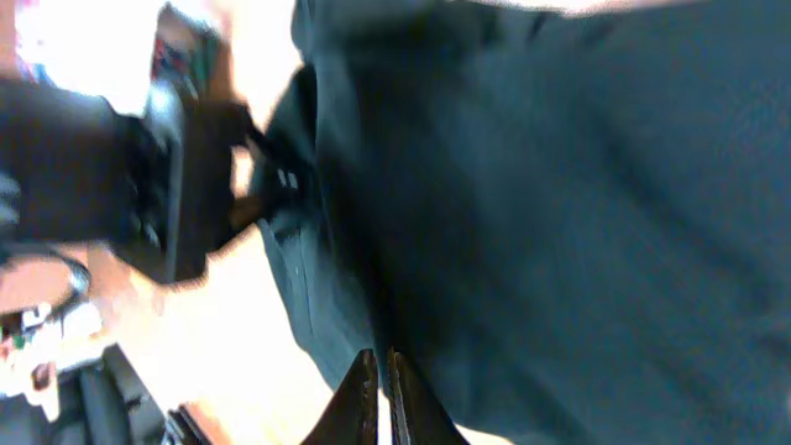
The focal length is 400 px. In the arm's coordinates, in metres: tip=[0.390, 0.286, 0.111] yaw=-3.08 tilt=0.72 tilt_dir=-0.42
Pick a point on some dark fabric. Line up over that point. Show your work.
Dark fabric: pixel (537, 233)
Where the gripper would land: (540, 278)
Gap right in the picture ≈ -0.003 m
Gap up in the picture ≈ 0.020 m
Picture right, in the arm's axes = (cos(yaw), sin(yaw)) = (cos(-3.08), sin(-3.08)) = (-0.998, -0.062)
Picture up, in the arm's axes = (-sin(yaw), cos(yaw)) = (0.062, -0.998)
Move = gap right · picture right + gap up · picture up = -0.003 · (-0.998, -0.062) + 0.020 · (0.062, -0.998) = (0.004, -0.020) m
Target = tip + move = (0.390, 0.286) + (0.004, -0.020) = (0.394, 0.266) m
Distance to move = √(0.004² + (-0.020)²) = 0.02040 m
Lined up before moving (within 0.02 m)? 0.02040 ≥ 0.02, so no
